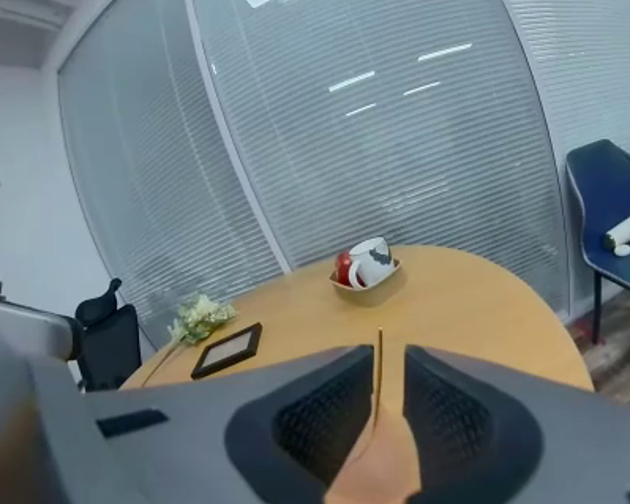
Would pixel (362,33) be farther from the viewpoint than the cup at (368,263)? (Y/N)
Y
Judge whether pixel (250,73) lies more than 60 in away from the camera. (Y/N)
N
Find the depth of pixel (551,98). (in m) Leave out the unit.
0.451
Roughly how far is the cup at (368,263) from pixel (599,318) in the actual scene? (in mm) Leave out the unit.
1025
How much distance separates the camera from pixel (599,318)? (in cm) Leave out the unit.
50.0
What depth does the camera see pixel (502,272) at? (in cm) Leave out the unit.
31.6
